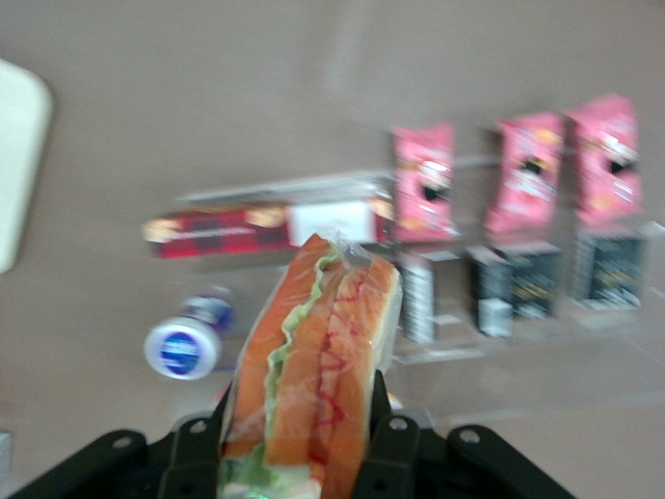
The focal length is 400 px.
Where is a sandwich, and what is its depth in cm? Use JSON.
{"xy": [296, 418], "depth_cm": 12.0}
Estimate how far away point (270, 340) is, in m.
0.148
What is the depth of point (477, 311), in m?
0.381
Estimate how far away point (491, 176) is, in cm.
48.1
